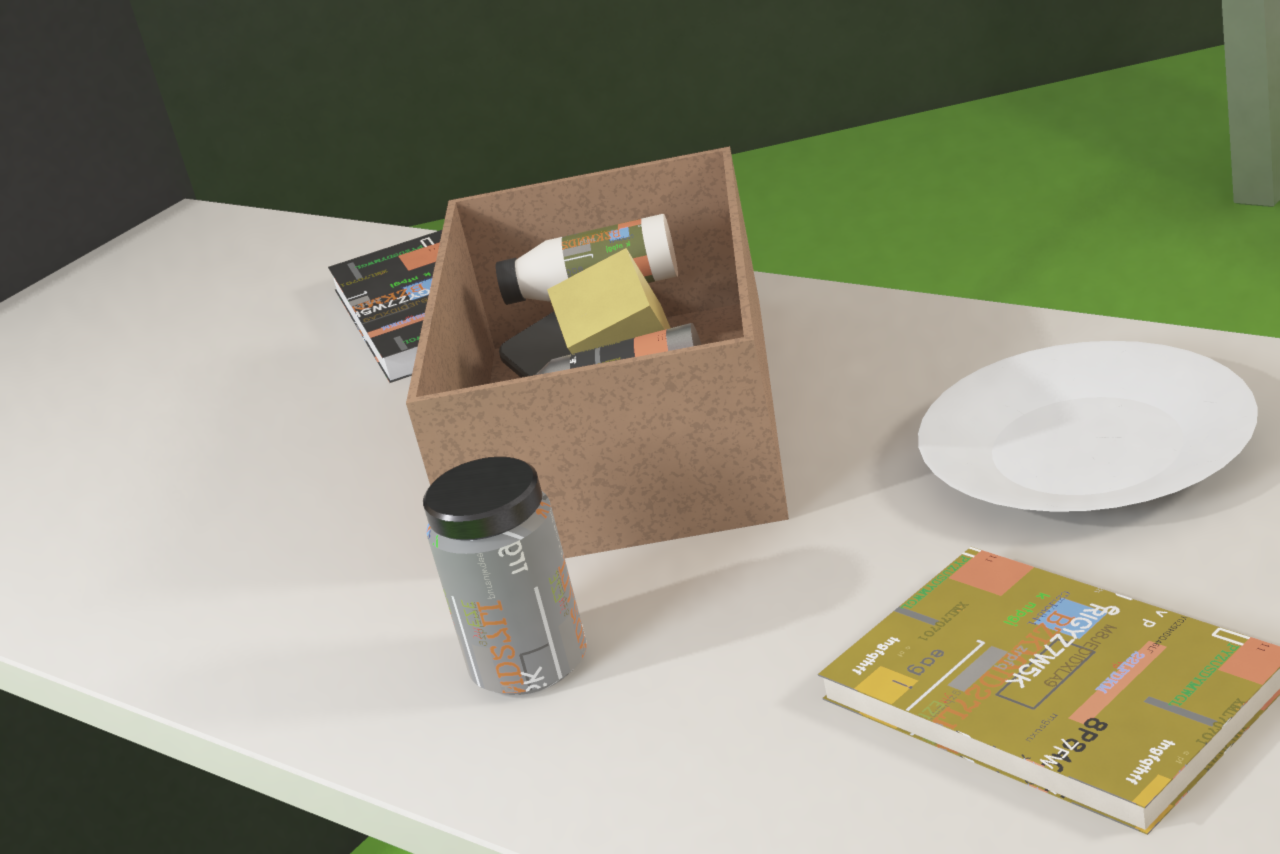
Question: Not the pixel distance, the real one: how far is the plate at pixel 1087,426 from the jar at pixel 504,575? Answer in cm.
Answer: 37.8

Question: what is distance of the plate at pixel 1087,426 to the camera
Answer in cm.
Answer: 115.9

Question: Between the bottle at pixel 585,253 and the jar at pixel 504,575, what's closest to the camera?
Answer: jar

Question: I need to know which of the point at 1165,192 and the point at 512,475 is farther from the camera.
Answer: point at 1165,192

